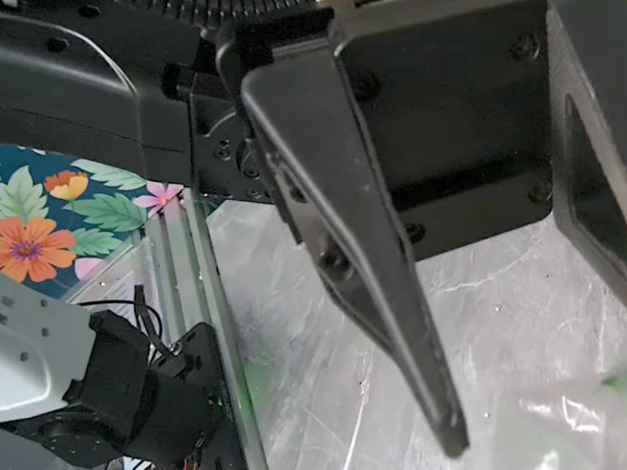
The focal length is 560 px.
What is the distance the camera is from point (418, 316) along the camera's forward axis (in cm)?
10.9

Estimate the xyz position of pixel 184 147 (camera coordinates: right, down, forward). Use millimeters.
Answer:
(-43, -31, 239)

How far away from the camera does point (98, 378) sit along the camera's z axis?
1.611 feet

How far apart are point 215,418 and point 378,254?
1.587 ft

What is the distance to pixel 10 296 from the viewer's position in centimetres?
45.6

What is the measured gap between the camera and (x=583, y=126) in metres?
0.13

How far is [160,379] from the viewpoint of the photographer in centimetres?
55.1

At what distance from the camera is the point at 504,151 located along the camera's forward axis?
0.489 feet

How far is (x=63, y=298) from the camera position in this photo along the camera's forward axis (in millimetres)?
901

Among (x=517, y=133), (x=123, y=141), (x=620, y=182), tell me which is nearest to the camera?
(x=620, y=182)

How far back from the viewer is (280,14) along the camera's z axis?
0.455 feet

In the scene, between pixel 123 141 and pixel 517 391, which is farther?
pixel 517 391

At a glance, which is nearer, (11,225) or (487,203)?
(487,203)

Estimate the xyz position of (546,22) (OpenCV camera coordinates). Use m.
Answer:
(0.054, -0.048, 0.123)

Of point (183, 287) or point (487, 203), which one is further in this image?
point (183, 287)

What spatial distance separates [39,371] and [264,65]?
367mm

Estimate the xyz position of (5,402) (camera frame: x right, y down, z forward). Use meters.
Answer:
(-0.181, 0.100, 0.462)

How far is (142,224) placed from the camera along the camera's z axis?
0.86m

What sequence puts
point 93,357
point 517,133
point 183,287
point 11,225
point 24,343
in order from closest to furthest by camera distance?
1. point 517,133
2. point 24,343
3. point 93,357
4. point 183,287
5. point 11,225

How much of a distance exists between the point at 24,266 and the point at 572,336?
0.71 metres

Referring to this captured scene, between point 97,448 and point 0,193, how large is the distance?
1.281 feet

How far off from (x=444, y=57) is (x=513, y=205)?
4.9 centimetres

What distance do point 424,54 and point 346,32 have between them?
18 millimetres
